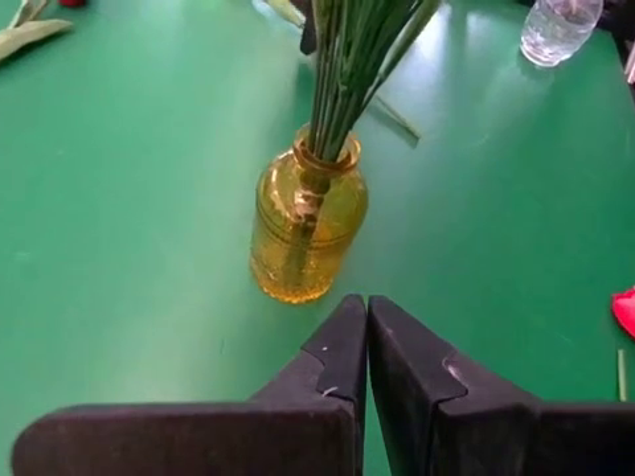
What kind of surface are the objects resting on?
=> They are resting on a smooth, shiny green surface.
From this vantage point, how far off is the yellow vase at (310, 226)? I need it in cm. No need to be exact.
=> 23
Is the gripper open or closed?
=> It looks closed.
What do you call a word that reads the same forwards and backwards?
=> A palindrome
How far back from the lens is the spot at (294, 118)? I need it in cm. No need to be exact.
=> 40
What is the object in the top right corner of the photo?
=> It is a clear glass container, only partly in view.
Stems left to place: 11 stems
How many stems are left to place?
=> There are 11 stems left to place.
